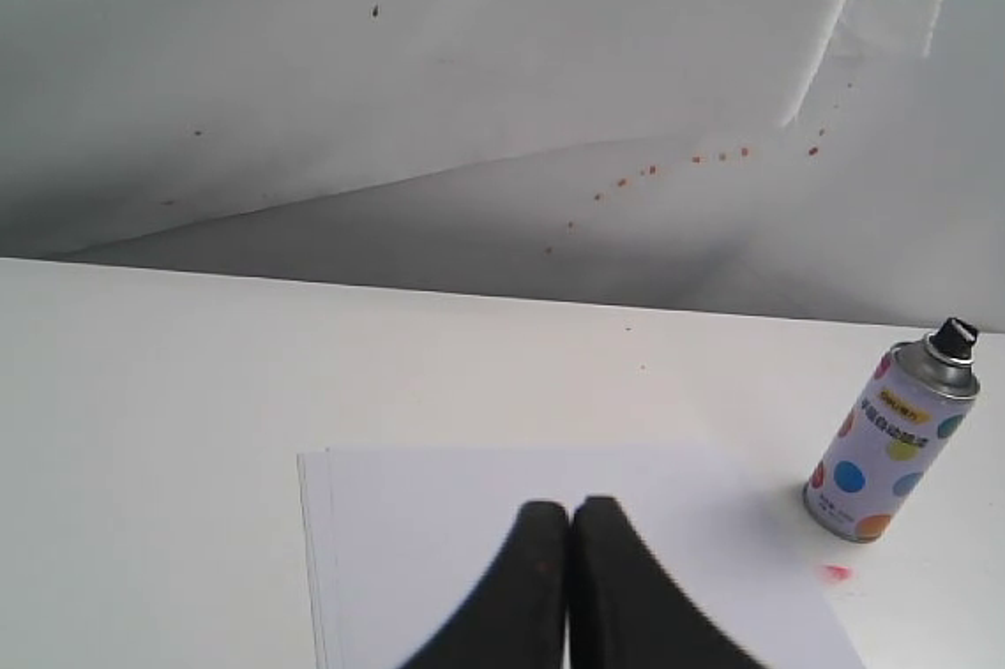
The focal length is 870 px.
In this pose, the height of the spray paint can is 15.7 cm.
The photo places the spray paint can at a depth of 53.8 cm.
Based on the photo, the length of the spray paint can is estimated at 16.7 cm.
